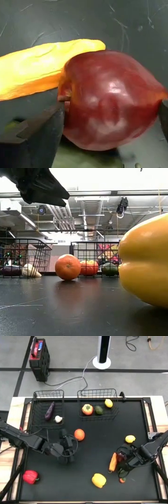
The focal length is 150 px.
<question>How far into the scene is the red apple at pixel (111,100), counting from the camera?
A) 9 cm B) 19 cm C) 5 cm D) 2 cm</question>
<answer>A)</answer>
